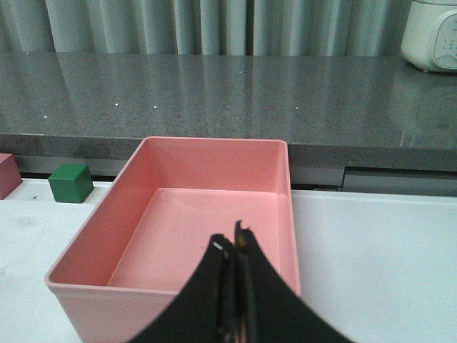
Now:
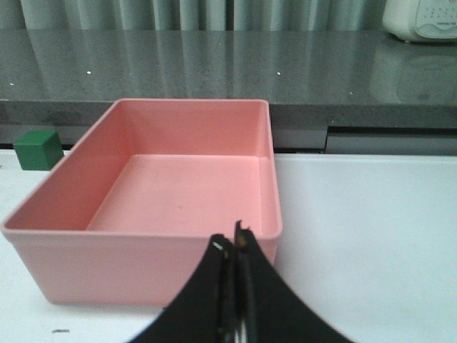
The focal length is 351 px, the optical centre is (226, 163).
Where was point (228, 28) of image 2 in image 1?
[247, 53]
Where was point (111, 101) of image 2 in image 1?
[139, 138]
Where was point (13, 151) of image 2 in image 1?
[47, 181]
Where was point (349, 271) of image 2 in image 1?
[363, 321]
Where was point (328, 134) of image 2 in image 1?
[346, 173]
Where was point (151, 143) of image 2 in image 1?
[175, 177]
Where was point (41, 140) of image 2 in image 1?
[73, 175]
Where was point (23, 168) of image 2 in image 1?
[56, 201]
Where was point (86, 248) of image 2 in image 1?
[121, 302]
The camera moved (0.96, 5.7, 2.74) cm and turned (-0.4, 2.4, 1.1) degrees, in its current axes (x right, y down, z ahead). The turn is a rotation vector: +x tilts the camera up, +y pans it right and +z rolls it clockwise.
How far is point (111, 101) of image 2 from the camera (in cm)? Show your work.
In image 1: (139, 138)
Lens distortion: small
Corrected for the turn = (139, 138) rotated by (0.4, -2.4, -1.1) degrees = (123, 137)
Disparity in y = 137 - 101 = 36 px
Pixels from centre = 137 - 163 = -26 px
Depth = (focal length × move down - pixels from centre × move ahead) / disparity = (351 × 5.7 - (-26) × 2.74) / 36 = (2000.7 - (-71.24)) / 36 = 2071.94 / 36 = 57.6 cm
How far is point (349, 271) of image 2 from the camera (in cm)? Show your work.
In image 1: (363, 321)
Lens distortion: small
Corrected for the turn = (363, 321) rotated by (0.4, -2.4, -1.1) degrees = (349, 313)
Disparity in y = 313 - 271 = 42 px
Pixels from centre = 313 - 163 = 150 px
Depth = (focal length × move down - pixels from centre × move ahead) / disparity = (351 × 5.7 - 150 × 2.74) / 42 = (2000.7 - 411) / 42 = 1589.7 / 42 = 37.9 cm
